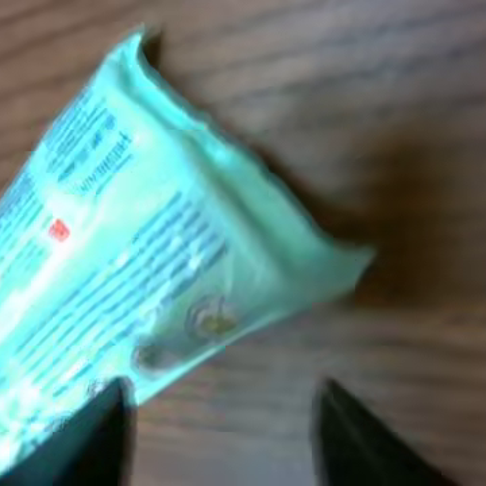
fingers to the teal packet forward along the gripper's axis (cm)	1.7
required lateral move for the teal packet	left
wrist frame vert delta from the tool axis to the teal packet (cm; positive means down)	-2.8
